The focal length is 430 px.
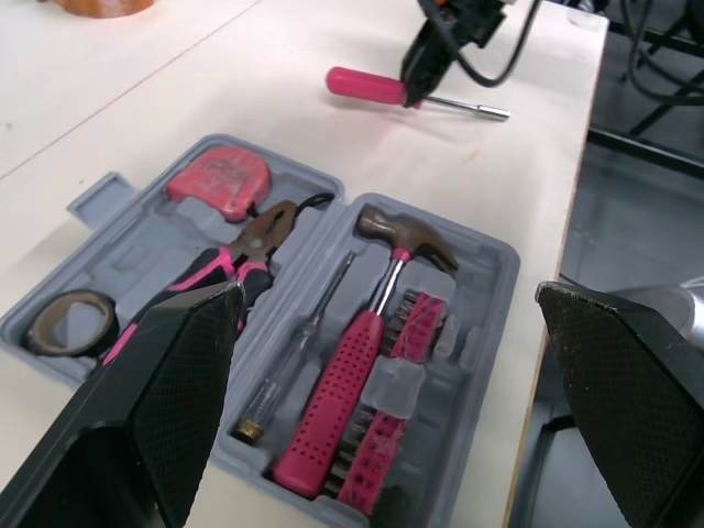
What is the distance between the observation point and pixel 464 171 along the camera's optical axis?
365 millimetres

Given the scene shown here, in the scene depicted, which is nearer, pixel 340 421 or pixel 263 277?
pixel 340 421

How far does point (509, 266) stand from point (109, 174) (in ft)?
0.874

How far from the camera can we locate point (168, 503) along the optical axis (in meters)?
0.065

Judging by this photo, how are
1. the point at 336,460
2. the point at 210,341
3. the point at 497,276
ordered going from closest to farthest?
the point at 210,341
the point at 336,460
the point at 497,276

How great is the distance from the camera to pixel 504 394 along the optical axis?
25.0cm

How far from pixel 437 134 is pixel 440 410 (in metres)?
0.252

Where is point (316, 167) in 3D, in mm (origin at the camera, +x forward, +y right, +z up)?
(348, -31, 77)

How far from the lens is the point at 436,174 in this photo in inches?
14.15

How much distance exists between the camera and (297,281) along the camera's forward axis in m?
0.265

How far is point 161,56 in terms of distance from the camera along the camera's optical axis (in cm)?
42.4

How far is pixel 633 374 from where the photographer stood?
70 millimetres

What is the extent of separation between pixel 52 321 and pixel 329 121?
0.855ft

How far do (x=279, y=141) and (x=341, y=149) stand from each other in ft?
0.170

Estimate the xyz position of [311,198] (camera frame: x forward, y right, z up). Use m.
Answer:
(0.311, -0.031, 0.047)

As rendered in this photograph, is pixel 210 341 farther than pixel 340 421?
No

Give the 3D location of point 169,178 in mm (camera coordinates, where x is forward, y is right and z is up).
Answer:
(305, -131, 60)

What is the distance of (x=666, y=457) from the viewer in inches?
2.47

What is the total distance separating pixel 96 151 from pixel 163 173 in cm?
7.7

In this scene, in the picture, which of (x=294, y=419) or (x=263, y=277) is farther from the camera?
(x=263, y=277)

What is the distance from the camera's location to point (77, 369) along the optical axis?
22.1cm

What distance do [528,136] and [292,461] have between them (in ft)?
1.143

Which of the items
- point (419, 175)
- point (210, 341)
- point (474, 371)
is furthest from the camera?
point (419, 175)
